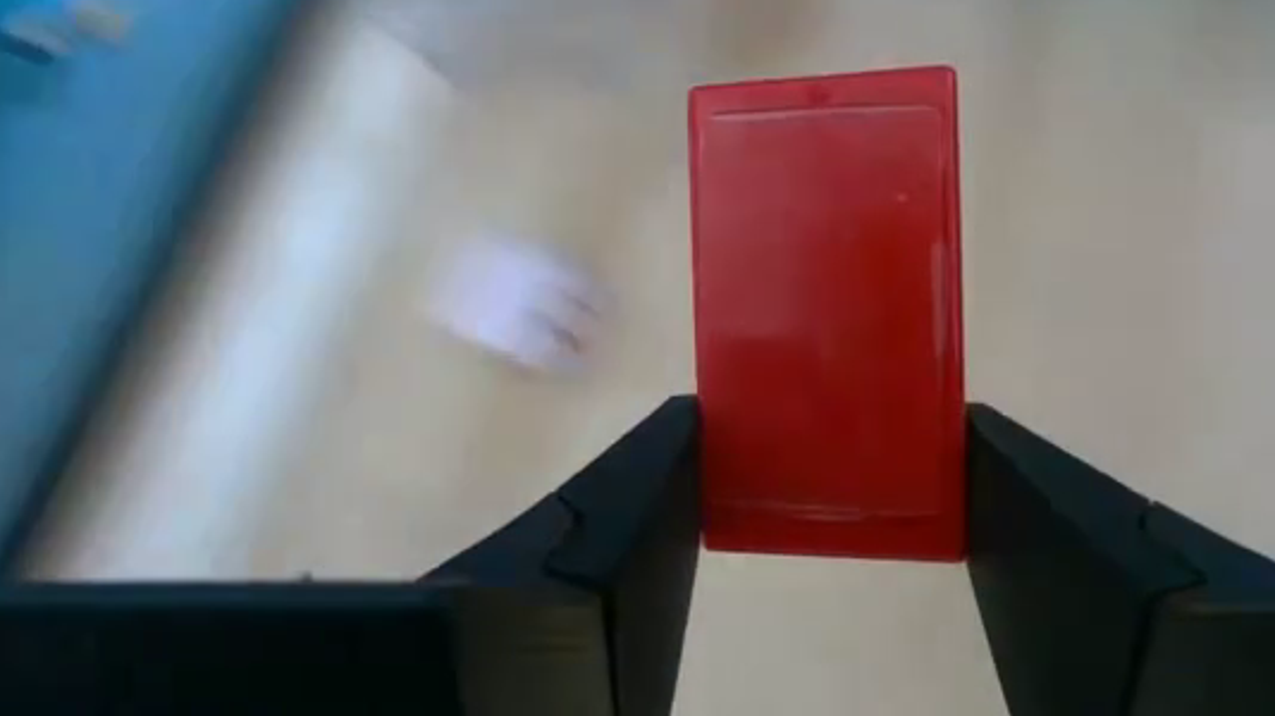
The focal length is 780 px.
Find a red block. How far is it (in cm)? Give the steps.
Location: (827, 254)
Edge pixels: (822, 77), (834, 554)
Apparent size = √((834 − 822)² + (554 − 77)²) = 477 px
Actual size ≈ 5.9 cm
Depth = focal length × actual size ÷ apparent size = 780 × 5.9 ÷ 477 = 9.6 cm
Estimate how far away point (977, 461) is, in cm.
9.2
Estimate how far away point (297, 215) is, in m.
0.359
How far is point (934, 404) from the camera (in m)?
0.094
